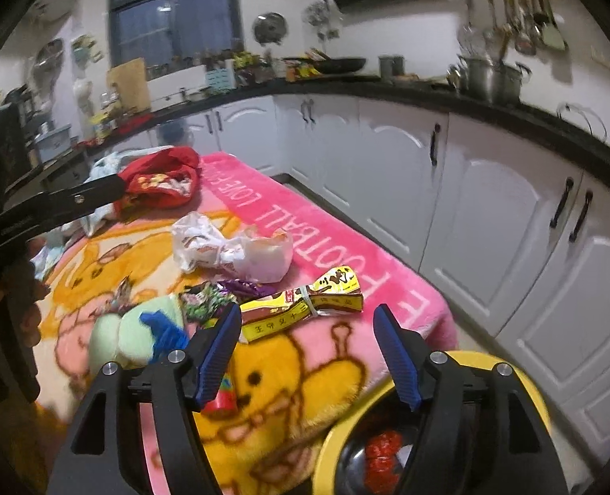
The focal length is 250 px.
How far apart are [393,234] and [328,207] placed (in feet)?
1.761

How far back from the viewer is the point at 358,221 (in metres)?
1.127

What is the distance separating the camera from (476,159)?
1.576 feet

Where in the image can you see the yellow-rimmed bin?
(521, 379)

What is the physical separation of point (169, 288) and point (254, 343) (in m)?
0.149

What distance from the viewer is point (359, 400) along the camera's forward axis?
7.17 inches

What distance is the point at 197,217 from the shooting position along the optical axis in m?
0.306

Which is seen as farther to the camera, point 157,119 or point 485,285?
point 157,119

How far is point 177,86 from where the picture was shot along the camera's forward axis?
4.651ft

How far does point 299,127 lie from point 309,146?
0.440 feet

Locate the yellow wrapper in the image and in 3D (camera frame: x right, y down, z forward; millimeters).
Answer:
(305, 304), at (0, 52, 223)

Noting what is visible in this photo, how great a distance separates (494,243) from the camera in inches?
20.39

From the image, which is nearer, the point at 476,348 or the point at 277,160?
the point at 476,348

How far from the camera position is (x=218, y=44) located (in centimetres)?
140.6

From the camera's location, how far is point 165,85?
1.370m

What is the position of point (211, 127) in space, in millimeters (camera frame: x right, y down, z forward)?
(-573, -735, 1289)

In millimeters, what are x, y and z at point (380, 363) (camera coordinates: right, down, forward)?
(67, 104, 194)

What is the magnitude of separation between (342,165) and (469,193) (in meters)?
0.631

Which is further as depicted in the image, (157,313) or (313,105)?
(313,105)
